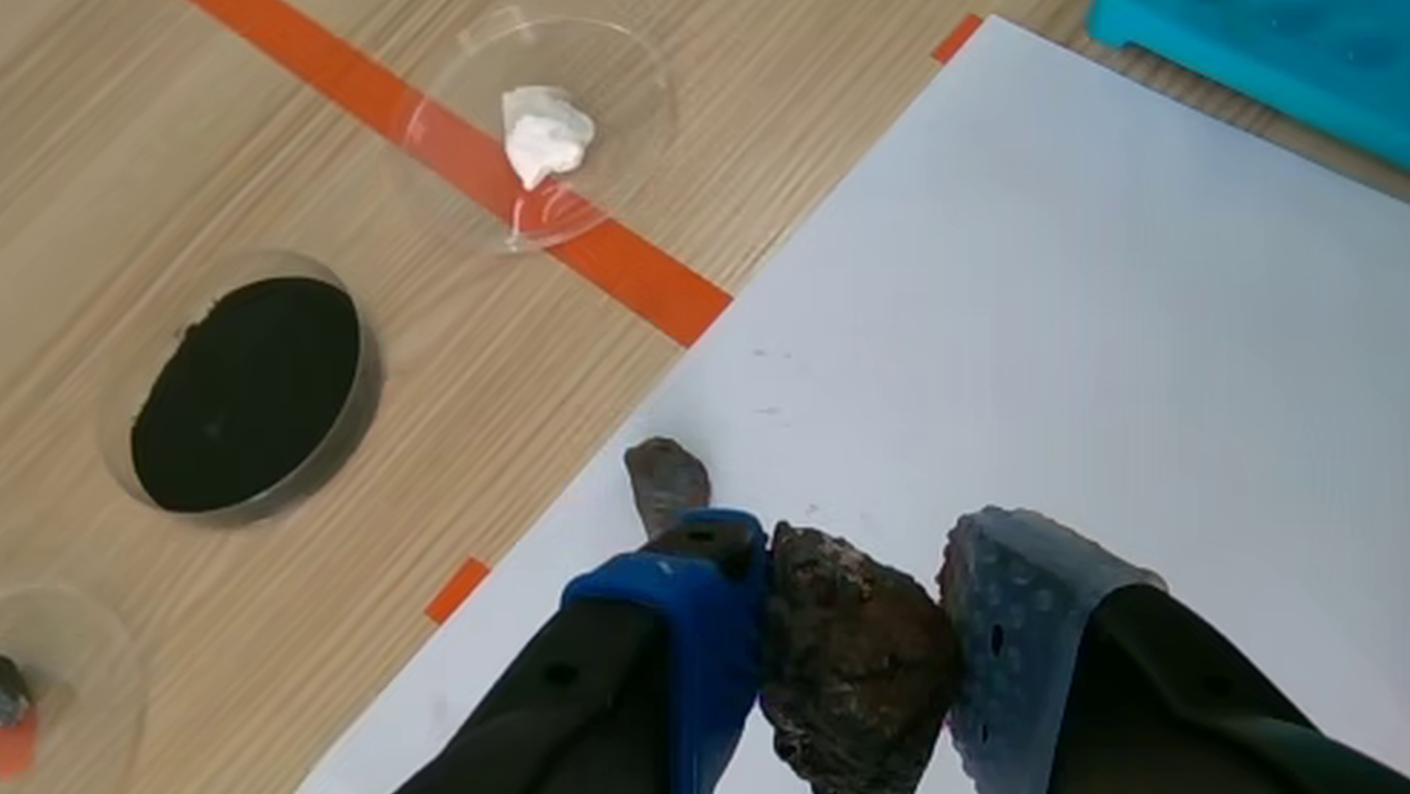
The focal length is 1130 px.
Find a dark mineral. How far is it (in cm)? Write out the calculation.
Pixel: (852, 680)
Opposite edges: (763, 668), (958, 682)
Size in pixels = sqrt((958 - 763)**2 + (682 - 668)**2) = 196 px
Real size ~ 2.5 cm
Distance from the camera = focal length * real size / size in pixels = 1130 * 2.5 / 196 = 14.4 cm
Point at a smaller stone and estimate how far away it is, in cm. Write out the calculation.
Pixel: (666, 480)
Opposite edges: (634, 494), (705, 470)
Size in pixels = sqrt((705 - 634)**2 + (494 - 470)**2) = 75 px
Real size ~ 1.9 cm
Distance from the camera = focal length * real size / size in pixels = 1130 * 1.9 / 75 = 28.6 cm
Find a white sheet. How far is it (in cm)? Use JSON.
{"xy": [1207, 316], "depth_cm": 28.5}
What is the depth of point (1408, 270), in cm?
27.7
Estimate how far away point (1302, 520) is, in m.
0.262
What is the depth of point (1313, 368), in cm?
27.4
